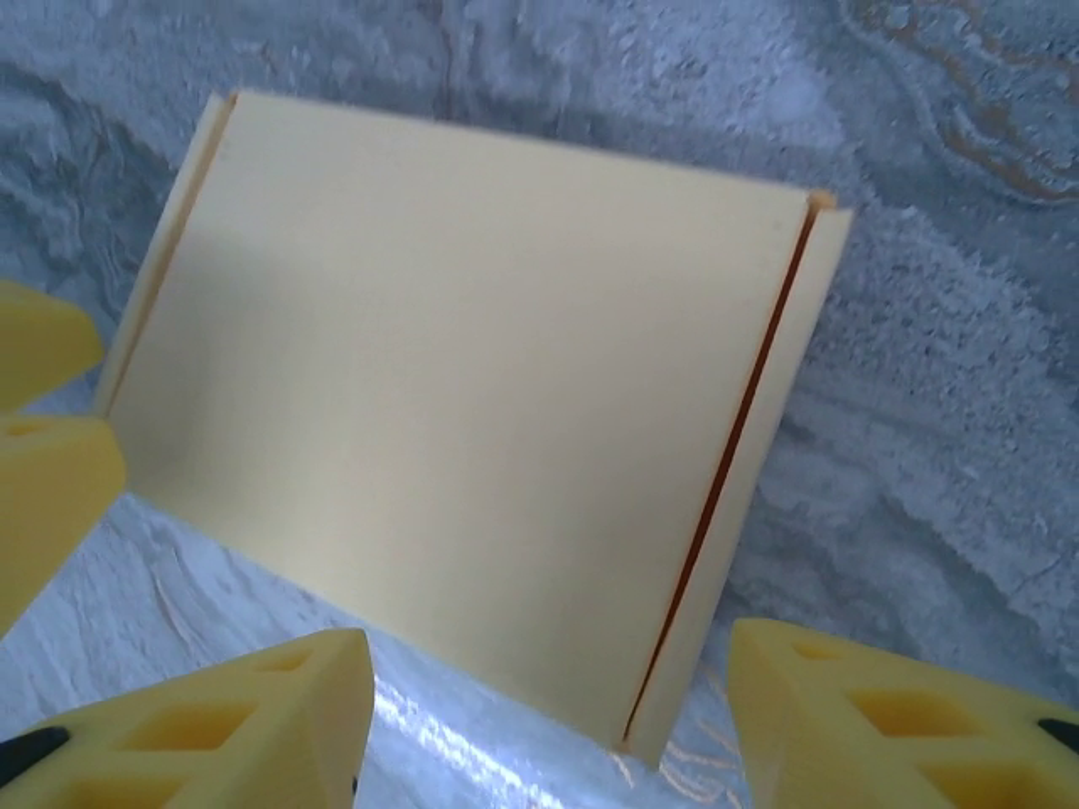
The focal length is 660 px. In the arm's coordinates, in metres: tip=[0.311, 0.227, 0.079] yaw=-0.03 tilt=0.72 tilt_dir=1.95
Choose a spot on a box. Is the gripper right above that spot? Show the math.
Box: at (456, 439)
Where the gripper would land: (590, 634)
Offset right in the picture ≈ -0.025 m
Offset up in the picture ≈ 0.035 m
Picture right, in the arm's axes = (cos(yaw), sin(yaw)) = (cos(-0.03), sin(-0.03)) = (1.000, -0.030)
Picture up, in the arm's axes = (-sin(yaw), cos(yaw)) = (0.030, 1.000)
Move = offset right × picture right + offset up × picture up = -0.025 × (1.000, -0.030) + 0.035 × (0.030, 1.000) = (-0.024, 0.036) m
Target = tip + move = (0.311, 0.227) + (-0.024, 0.036) = (0.287, 0.263) m
Distance to move = √((-0.024)² + 0.036²) = 0.043 m
Lined up (within 0.02 m)? 0.043 ≥ 0.02, so no
